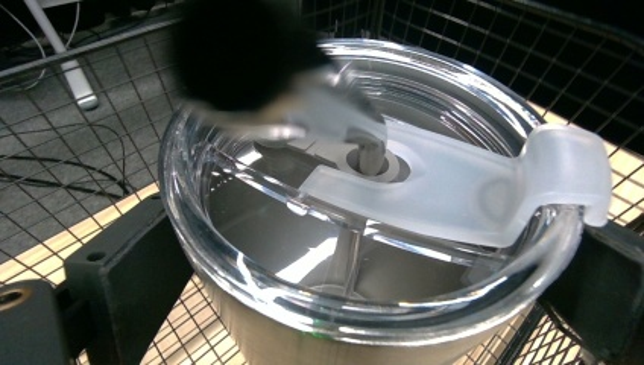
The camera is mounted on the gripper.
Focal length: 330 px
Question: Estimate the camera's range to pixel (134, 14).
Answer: Somewhere near 1.70 meters.

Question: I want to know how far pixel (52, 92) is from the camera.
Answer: The camera is 1.35 meters from pixel (52, 92).

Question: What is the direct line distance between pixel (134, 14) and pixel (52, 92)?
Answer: 0.62 meters

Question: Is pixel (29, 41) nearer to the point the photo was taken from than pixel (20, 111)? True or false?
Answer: false

